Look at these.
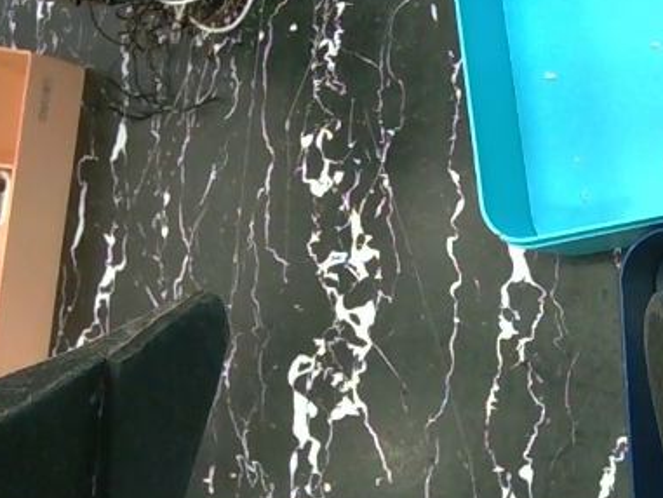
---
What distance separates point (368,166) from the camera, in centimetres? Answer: 42.8
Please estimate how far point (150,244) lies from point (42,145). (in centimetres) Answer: 11.8
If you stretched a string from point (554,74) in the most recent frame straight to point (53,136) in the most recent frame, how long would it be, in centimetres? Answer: 38.5
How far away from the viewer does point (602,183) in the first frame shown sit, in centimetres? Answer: 33.7
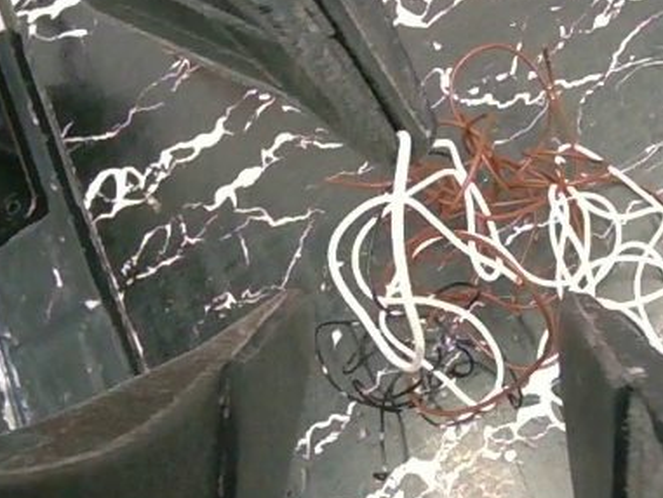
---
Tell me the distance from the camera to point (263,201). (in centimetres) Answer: 39.5
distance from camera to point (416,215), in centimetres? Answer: 36.0
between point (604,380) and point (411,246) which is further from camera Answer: point (411,246)
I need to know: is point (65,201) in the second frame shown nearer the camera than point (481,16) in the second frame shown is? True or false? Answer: False.
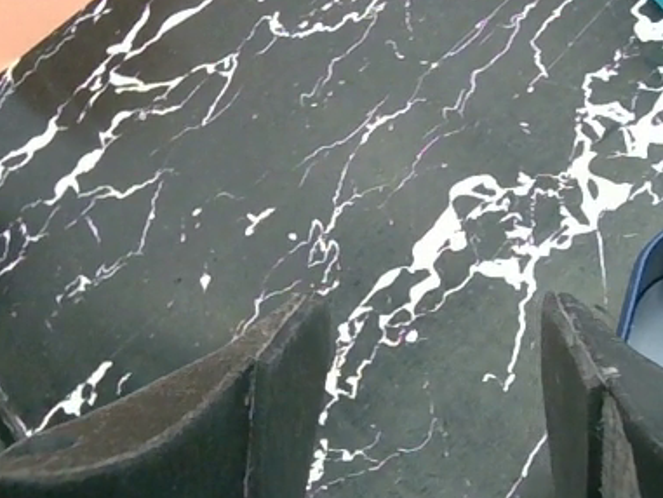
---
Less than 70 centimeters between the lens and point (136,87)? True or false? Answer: True.
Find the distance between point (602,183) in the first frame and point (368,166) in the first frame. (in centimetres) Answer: 14.0
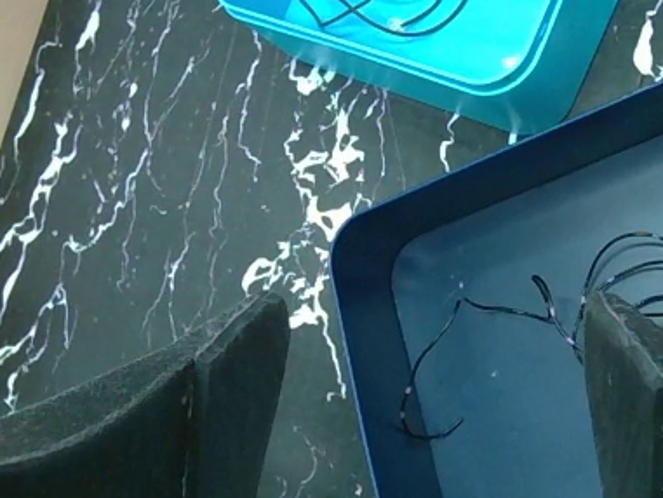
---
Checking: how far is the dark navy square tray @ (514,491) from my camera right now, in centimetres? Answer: 31.4
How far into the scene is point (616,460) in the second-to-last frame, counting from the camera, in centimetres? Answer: 7.7
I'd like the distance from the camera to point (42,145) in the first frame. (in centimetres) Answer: 58.3
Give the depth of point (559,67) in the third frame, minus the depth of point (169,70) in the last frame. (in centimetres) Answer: -16.0
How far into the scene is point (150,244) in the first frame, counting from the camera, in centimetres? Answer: 54.1
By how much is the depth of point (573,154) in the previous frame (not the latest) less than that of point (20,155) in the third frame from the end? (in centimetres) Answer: 15.2
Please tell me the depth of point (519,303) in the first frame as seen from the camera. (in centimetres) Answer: 36.4
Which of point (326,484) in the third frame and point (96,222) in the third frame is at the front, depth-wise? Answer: point (326,484) in the third frame
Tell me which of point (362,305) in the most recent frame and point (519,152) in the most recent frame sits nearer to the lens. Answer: point (519,152) in the most recent frame
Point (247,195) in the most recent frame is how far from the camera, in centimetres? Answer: 42.8
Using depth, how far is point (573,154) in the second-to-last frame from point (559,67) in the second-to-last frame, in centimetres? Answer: 4.4
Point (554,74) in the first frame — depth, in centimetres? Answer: 35.6
